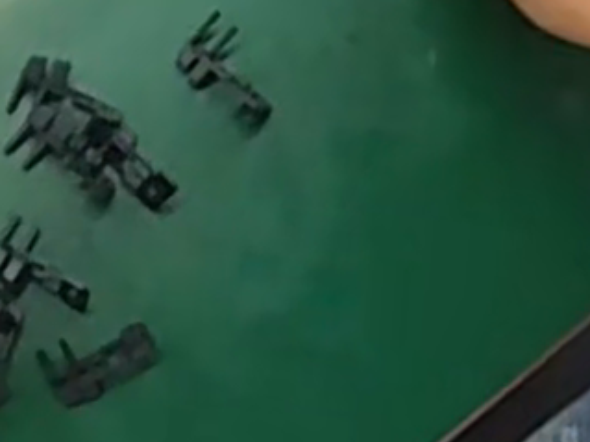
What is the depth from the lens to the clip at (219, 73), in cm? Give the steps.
Opposite edges: (186, 40), (272, 113)
True span across the line of sight: about 4.6 cm
Span in pixels = sqrt((272 - 186)^2 + (113 - 40)^2) = 113 px
Focal length: about 1310 px
Distance = focal length * true span / span in pixels = 1310 * 4.6 / 113 = 53.3 cm
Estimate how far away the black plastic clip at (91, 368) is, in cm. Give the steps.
Opposite edges: (48, 385), (152, 333)
True span across the line of sight: about 4.5 cm
Span in pixels = sqrt((152 - 48)^2 + (385 - 333)^2) = 116 px
Distance = focal length * true span / span in pixels = 1310 * 4.5 / 116 = 50.8 cm
